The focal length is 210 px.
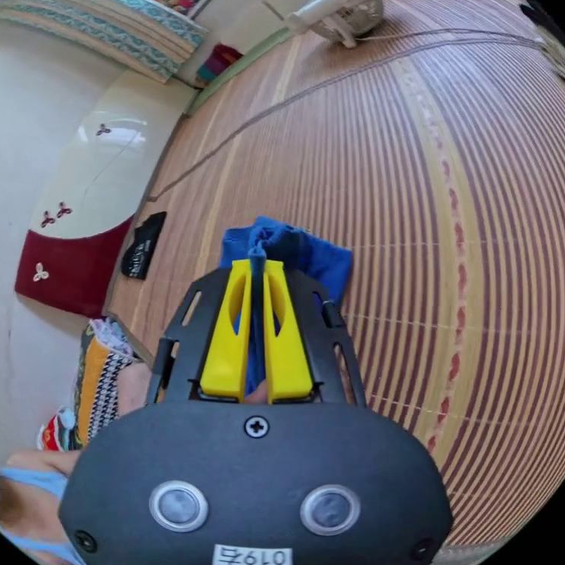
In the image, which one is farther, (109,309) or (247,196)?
(109,309)

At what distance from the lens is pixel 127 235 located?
1.05m

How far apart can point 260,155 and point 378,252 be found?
1.241ft

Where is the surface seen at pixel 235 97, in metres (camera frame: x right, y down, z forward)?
(-0.188, -0.844, 0.724)

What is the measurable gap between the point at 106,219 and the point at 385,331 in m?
1.44

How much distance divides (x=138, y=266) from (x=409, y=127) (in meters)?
1.13

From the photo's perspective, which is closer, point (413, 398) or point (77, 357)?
point (413, 398)

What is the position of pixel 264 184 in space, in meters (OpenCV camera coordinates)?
(-0.034, -0.208, 0.420)

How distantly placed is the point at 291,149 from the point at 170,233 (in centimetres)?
56.5

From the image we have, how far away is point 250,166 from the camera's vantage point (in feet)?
1.55

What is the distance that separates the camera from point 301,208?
34.6 centimetres

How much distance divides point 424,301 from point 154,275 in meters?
0.85

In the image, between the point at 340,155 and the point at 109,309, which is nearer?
the point at 340,155

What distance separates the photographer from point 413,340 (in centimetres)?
20.6

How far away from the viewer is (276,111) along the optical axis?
18.42 inches

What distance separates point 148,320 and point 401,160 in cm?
85.5

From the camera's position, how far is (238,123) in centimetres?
59.9

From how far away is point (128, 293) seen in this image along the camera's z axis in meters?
0.91

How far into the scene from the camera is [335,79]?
35.6 centimetres

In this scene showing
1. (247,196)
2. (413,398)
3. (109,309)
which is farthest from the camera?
(109,309)

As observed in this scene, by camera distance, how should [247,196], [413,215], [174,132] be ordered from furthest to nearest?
[174,132] > [247,196] > [413,215]

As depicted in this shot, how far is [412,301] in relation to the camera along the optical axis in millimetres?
216

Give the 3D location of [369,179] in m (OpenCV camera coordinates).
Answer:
(0.131, -0.145, 0.274)
